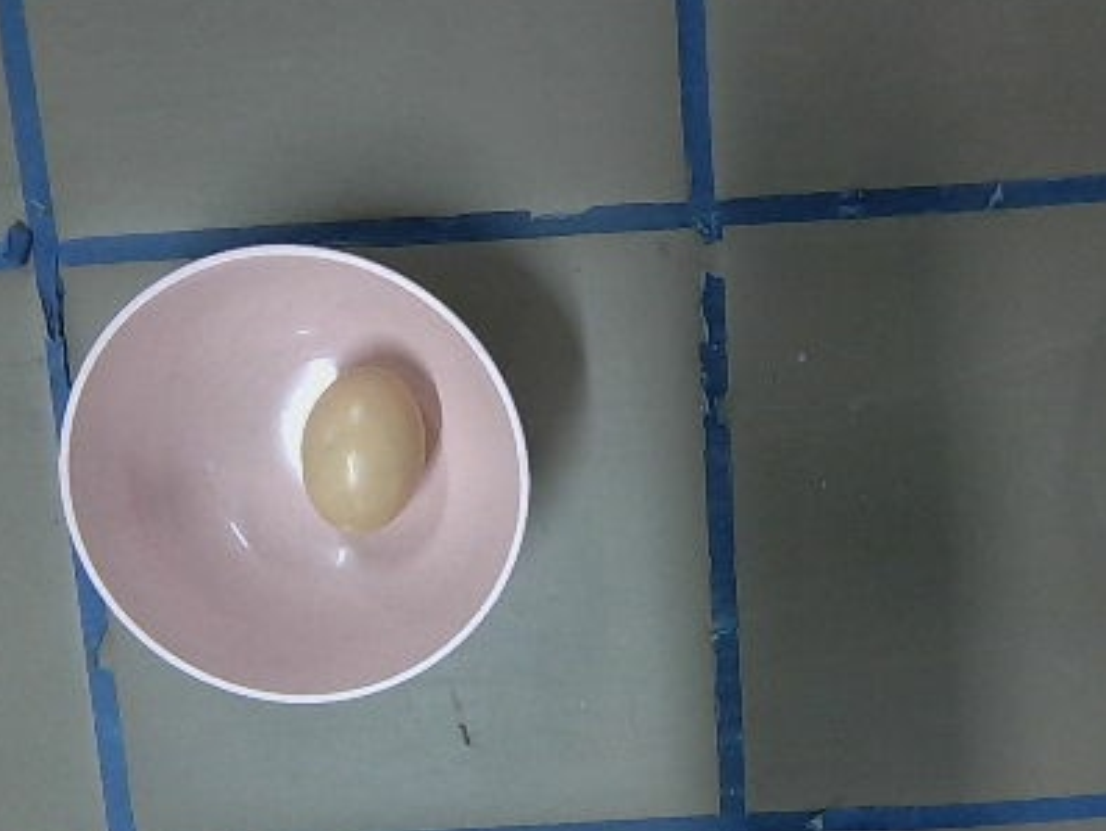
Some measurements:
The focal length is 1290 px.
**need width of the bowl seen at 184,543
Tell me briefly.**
Approximately 0.148 m.

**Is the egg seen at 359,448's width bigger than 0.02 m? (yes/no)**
Yes.

